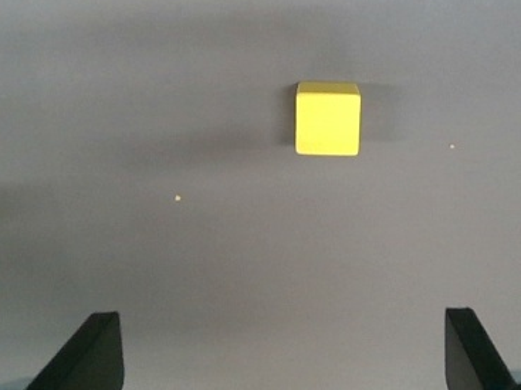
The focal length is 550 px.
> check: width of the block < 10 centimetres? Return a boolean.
true
